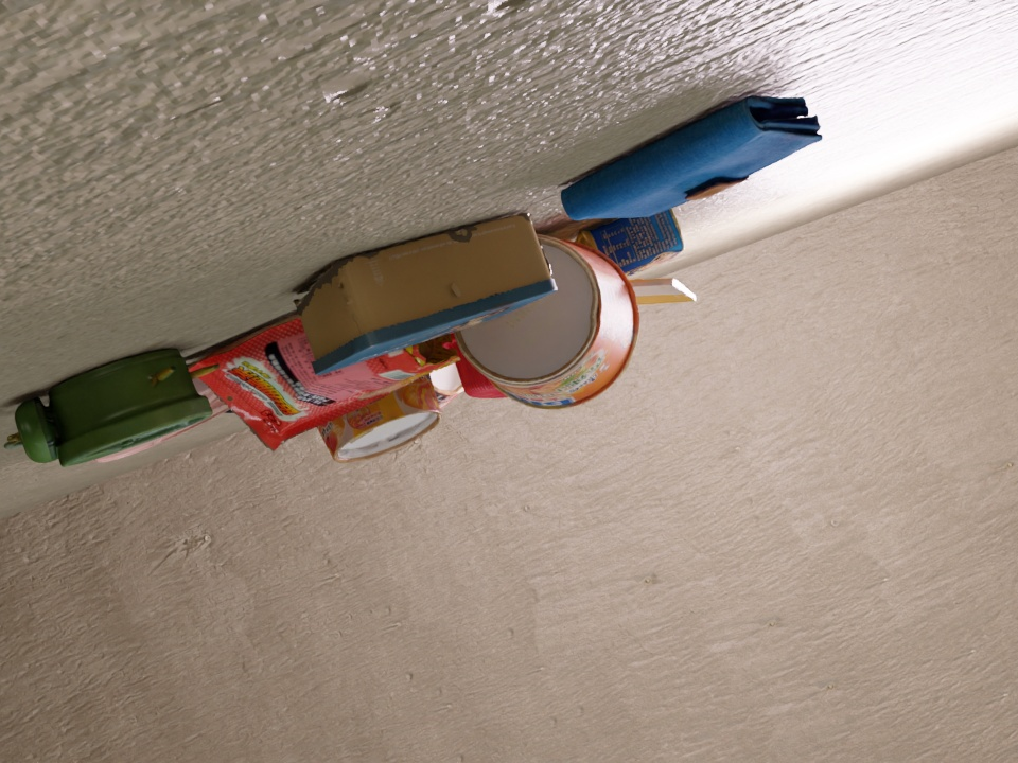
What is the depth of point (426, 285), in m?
0.630
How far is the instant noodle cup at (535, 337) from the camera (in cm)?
80.6
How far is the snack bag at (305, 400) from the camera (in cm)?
79.8
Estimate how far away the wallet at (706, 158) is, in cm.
61.3
